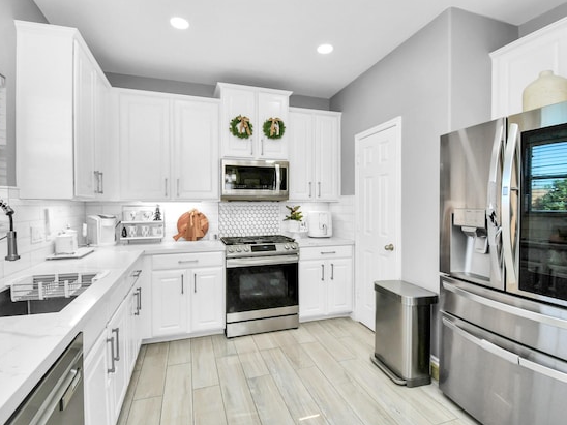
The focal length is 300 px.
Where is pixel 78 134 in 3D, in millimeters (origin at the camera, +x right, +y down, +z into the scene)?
(-1418, -537, 2110)

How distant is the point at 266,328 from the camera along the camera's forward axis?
124 inches

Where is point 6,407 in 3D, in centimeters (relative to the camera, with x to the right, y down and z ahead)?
(-62, 44, 69)

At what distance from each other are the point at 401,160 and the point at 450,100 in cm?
63

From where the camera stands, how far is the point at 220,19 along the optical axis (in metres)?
2.39

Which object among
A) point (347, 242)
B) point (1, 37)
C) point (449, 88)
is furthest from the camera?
point (347, 242)

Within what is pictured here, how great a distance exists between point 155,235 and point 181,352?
4.06ft

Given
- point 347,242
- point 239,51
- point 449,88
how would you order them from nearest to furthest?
point 449,88, point 239,51, point 347,242

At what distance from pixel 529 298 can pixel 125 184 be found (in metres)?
3.36

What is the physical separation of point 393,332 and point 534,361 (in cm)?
94

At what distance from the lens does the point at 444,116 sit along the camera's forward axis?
2.27 meters

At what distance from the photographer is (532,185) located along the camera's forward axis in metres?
1.58

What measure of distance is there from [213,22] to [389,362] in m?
3.05

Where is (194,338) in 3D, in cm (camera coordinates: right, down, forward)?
(-89, 126, 307)

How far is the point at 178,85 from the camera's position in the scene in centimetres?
354

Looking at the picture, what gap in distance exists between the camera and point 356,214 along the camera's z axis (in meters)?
3.47

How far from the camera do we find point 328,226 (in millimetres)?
3832

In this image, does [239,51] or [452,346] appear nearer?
[452,346]

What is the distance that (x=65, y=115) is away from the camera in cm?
203

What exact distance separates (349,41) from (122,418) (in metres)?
3.33

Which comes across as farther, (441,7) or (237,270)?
(237,270)

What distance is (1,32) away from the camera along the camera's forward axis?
1801mm
